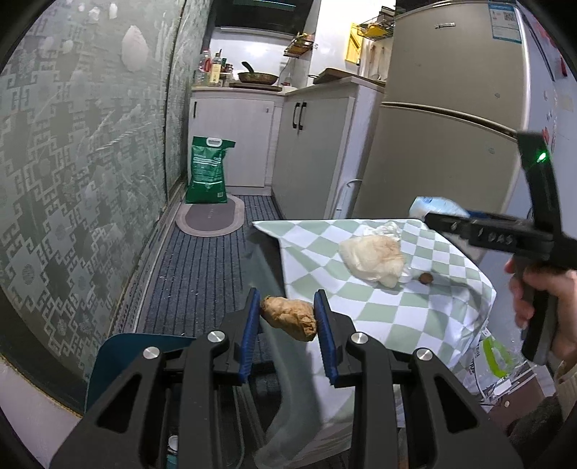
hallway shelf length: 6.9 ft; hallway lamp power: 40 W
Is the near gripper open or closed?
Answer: Closed around an object
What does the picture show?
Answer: A black gripper holds a brownish object near a checkered table in a kitchen, while a hand on the right holds another black gripper with something whitish.
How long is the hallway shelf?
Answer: The hallway shelf is 6.9 ft long.
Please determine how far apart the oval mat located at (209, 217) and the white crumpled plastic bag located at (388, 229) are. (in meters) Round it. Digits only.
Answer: 1.06
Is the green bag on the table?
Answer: No, the green bag is on the floor.
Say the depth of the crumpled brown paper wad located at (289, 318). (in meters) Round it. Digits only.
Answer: 0.10
